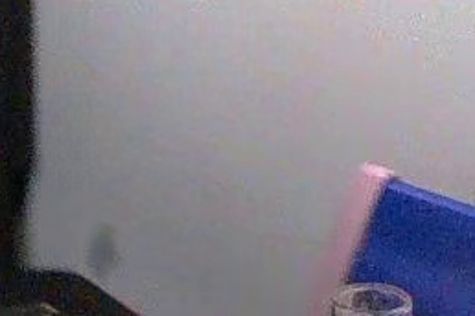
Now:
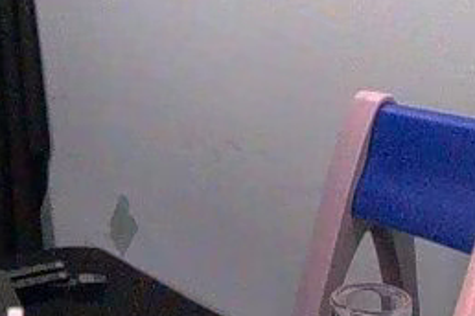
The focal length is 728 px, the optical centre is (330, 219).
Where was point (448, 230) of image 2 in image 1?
out of view
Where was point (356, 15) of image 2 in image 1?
[362, 79]
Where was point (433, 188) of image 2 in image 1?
[434, 271]
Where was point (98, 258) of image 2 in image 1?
[77, 282]
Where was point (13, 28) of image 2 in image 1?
[10, 45]
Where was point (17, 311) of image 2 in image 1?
out of view
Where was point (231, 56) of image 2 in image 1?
[232, 101]
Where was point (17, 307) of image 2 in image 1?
out of view
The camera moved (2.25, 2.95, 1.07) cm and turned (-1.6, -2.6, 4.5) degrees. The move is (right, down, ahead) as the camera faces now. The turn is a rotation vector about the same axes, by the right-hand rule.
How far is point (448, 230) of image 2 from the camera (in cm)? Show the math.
In image 1: out of view, so can't triangulate
Depth by eye ≈ 38.2 cm
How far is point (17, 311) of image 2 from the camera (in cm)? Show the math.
In image 1: out of view, so can't triangulate
Depth by eye ≈ 42.6 cm
